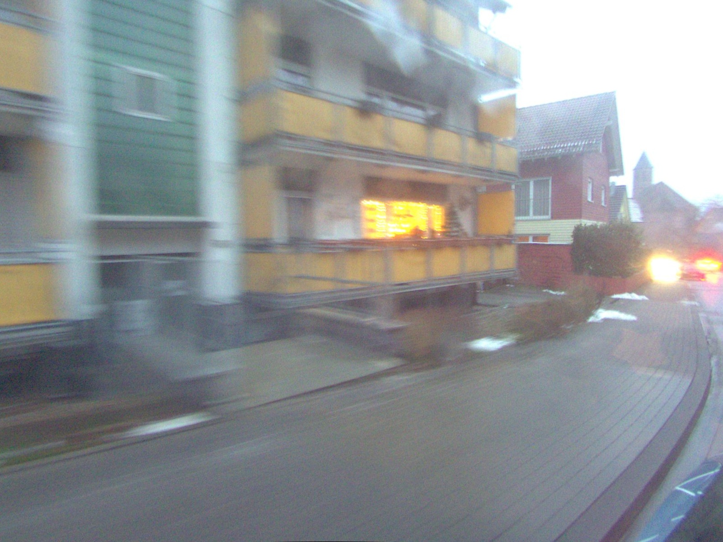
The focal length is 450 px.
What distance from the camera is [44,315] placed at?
5.57 metres

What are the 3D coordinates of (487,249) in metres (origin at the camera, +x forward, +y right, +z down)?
(13.06, 3.57, -0.60)

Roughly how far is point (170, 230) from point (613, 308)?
12783mm

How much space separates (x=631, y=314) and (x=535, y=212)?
11764mm

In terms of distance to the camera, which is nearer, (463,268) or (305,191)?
(305,191)

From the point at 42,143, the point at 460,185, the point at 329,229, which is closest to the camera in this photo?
the point at 42,143

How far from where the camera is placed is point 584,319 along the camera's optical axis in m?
10.8

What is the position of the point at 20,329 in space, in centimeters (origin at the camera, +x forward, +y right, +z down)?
(541, -432, 71)

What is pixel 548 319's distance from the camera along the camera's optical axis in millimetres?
8941

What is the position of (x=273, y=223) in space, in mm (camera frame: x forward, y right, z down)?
(8234, -1643, -851)

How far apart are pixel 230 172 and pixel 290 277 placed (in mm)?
3359

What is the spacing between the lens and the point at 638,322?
1094cm

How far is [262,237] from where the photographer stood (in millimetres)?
8555

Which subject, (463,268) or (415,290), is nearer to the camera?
(463,268)

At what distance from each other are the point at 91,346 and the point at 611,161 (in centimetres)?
2972

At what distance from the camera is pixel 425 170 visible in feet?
37.8

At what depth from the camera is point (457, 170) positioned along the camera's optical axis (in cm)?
1193

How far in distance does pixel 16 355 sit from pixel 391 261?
716 cm

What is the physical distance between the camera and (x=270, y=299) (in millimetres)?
8480

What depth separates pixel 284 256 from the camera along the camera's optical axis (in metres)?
8.09

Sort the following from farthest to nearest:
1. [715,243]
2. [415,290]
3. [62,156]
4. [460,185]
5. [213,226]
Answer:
[715,243], [460,185], [415,290], [213,226], [62,156]

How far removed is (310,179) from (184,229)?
3.08m

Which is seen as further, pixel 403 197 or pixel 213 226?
pixel 403 197
